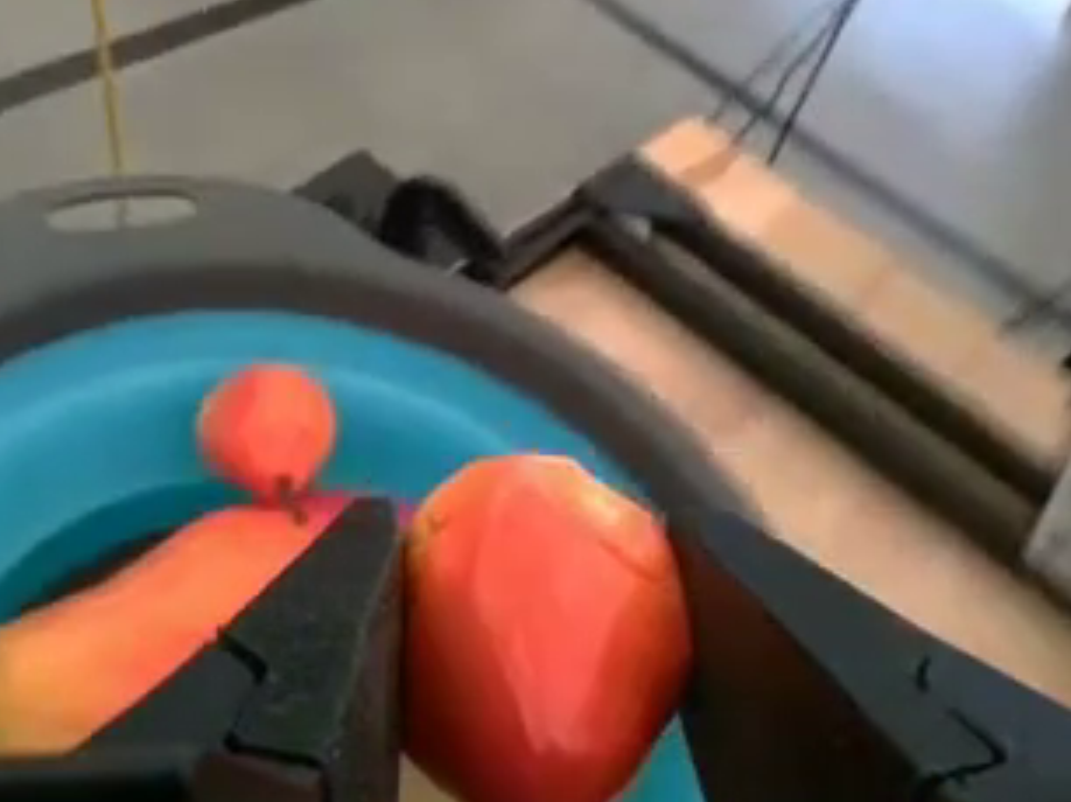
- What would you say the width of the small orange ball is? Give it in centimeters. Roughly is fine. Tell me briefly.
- Something like 3 cm.
